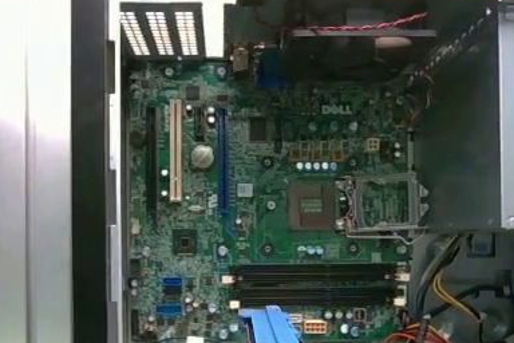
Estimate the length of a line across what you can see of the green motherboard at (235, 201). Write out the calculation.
Actual size ≈ 24.6 cm
Edges: (130, 201), (419, 201)
Apparent size = 419 - 130 = 289 px
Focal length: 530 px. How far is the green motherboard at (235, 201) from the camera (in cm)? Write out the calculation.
Depth = focal length × actual size / apparent size = 530 × 24.6 / 289 = 45.1 cm
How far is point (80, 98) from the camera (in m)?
0.301
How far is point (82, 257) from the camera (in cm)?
30.0
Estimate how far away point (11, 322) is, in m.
0.469
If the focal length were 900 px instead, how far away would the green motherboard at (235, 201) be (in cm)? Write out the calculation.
Depth = focal length × actual size / apparent size = 900 × 24.6 / 289 = 76.6 cm
